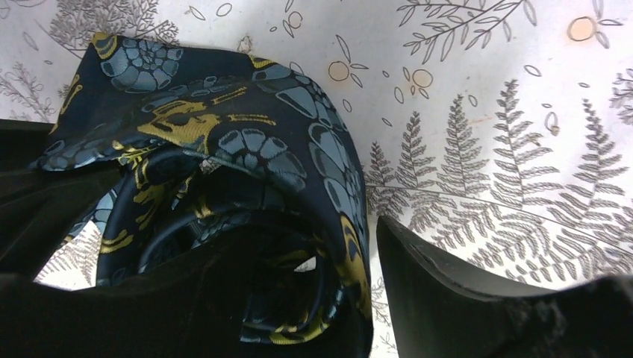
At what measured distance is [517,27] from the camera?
117mm

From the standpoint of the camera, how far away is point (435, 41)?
123 millimetres

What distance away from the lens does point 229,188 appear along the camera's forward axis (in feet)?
0.410

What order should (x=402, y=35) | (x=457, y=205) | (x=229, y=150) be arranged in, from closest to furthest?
(x=229, y=150), (x=402, y=35), (x=457, y=205)

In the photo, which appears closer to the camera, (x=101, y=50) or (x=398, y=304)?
(x=398, y=304)

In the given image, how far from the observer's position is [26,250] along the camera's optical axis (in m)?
0.120

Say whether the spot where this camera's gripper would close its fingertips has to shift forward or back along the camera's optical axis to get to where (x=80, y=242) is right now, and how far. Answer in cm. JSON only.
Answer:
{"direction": "forward", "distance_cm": 4.7}

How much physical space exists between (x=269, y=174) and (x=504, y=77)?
9.8cm

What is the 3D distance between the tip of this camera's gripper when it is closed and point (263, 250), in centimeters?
2.8

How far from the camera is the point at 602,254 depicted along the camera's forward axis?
143 millimetres

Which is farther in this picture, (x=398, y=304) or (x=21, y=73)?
(x=21, y=73)

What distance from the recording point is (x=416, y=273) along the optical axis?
0.088m

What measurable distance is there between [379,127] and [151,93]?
0.097 metres

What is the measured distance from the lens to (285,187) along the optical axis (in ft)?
0.330

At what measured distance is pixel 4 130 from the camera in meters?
0.129

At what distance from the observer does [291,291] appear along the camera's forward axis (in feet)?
0.490

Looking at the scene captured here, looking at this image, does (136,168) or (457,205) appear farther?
(457,205)

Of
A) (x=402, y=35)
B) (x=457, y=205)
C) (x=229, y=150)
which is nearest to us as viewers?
(x=229, y=150)

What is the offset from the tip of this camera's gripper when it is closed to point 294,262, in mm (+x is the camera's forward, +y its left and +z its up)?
(3, 11, -19)

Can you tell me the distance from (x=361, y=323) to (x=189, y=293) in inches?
2.74

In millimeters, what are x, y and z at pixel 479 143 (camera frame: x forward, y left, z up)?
(135, -67, 16)

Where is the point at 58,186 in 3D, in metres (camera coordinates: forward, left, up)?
(0.121, 0.099, -0.002)

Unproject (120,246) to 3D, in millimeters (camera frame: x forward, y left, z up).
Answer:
(125, 78, -25)

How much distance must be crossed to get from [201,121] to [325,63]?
2.27 inches

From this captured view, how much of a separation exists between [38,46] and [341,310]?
7.29 inches

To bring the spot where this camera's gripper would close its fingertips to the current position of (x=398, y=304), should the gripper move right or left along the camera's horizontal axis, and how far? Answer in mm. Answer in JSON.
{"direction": "right", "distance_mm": 28}

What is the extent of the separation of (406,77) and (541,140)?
6.1 cm
